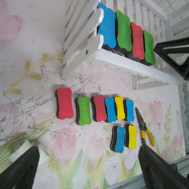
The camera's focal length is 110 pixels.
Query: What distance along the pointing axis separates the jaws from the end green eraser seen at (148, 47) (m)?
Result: 0.18 m
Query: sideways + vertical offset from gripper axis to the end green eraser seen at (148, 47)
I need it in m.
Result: Right by 0.13 m / up by 0.06 m
